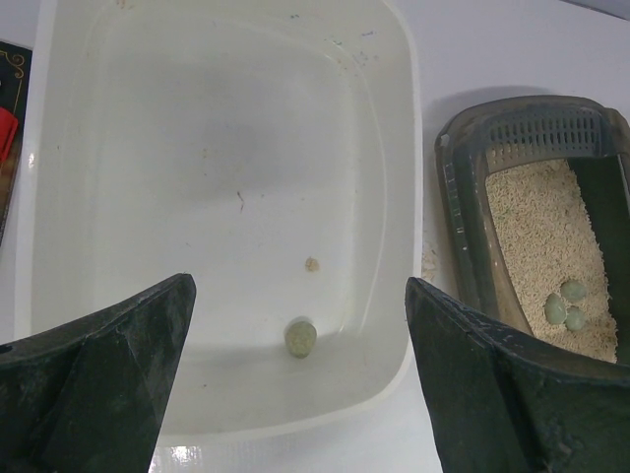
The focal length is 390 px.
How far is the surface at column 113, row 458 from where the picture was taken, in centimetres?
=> 9.2cm
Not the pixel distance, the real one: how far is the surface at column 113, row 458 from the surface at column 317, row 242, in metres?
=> 0.287m
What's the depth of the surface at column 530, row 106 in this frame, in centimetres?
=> 41.0cm
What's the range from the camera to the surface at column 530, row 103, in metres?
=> 0.412m
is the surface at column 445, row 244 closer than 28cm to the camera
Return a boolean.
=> false
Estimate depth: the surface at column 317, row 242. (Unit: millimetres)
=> 370mm
